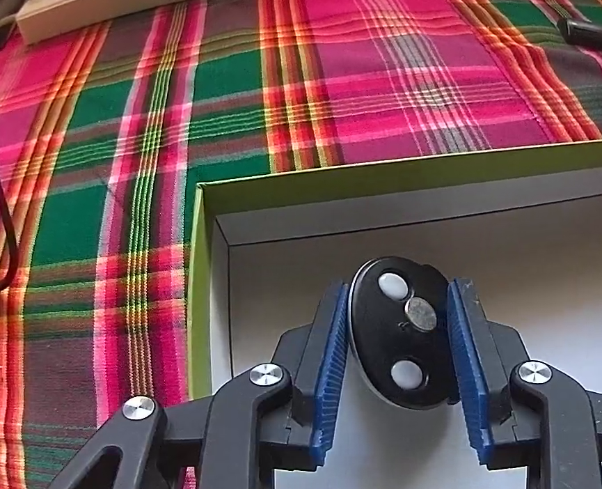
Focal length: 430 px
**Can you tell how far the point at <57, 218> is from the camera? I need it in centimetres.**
~17.2 centimetres.

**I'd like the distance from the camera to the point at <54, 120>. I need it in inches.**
~8.2 inches.

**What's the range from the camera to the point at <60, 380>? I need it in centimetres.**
~13.6 centimetres.

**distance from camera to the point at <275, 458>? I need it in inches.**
~2.8 inches.

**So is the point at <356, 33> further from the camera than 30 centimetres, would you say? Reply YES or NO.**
NO.

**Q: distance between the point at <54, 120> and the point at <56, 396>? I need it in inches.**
~5.9 inches.

